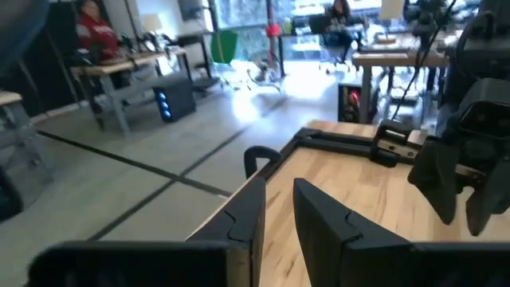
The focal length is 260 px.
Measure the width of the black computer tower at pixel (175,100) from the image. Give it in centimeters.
51.4 cm
